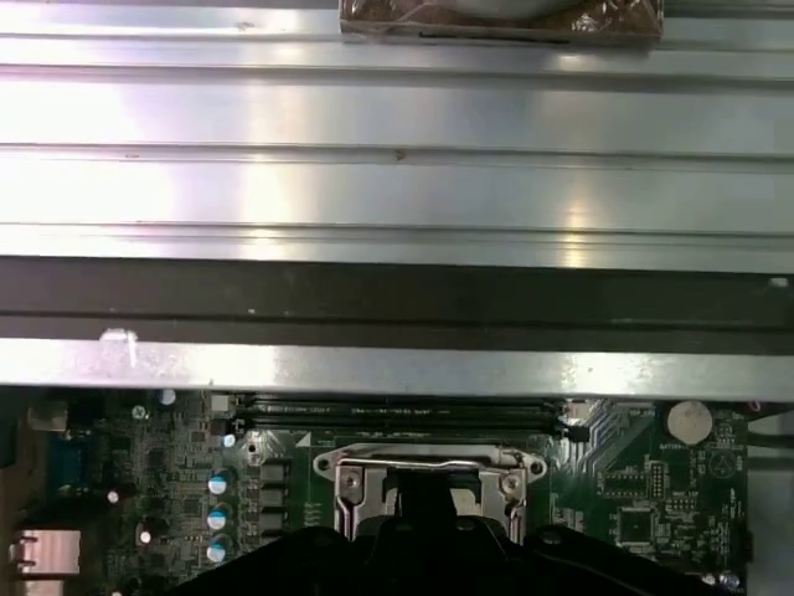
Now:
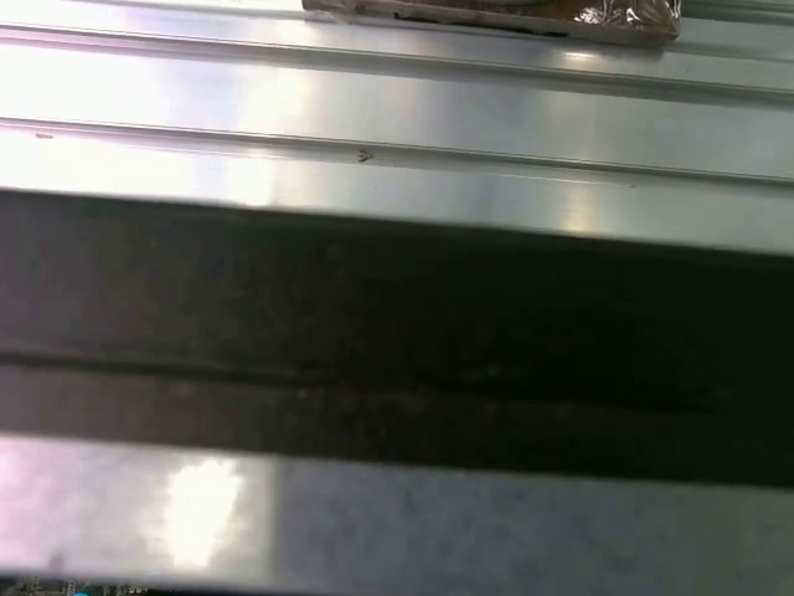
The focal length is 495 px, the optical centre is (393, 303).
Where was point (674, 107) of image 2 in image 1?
[663, 98]
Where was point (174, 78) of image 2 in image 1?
[235, 101]
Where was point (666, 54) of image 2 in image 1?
[654, 52]
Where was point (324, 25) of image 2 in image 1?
[357, 46]
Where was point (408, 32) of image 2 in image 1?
[431, 48]
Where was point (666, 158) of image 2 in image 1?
[657, 143]
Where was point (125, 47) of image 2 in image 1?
[193, 77]
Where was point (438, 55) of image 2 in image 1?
[457, 65]
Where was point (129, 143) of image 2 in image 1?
[203, 159]
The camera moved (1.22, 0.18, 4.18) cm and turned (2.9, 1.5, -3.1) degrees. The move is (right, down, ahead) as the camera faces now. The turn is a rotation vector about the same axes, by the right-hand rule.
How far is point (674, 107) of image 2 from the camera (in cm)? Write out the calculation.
In image 1: (663, 98)
Lens distortion: small
Without the rotation = (663, 98) rotated by (-2.9, -1.5, 3.1) degrees = (651, 143)
Parallax in y = 143 - 107 = 36 px
Pixels from centre = 143 - 303 = -160 px
Depth = (focal length · move down - pixels from centre · move ahead) / parallax = (495 · 0.18 - (-160) · 4.18) / 36 = (89.1 - (-668.8)) / 36 = 757.9 / 36 = 21.1 cm
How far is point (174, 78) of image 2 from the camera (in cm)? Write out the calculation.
In image 1: (235, 101)
Lens distortion: small
Without the rotation = (235, 101) rotated by (-2.9, -1.5, 3.1) degrees = (234, 120)
Parallax in x = 234 - 174 = 60 px
Pixels from centre = 234 - 393 = -159 px
Depth = (focal length · move right - pixels from centre · move ahead) / parallax = (495 · 1.22 - (-159) · 4.18) / 60 = (603.9 - (-664.62)) / 60 = 1268.52 / 60 = 21.1 cm
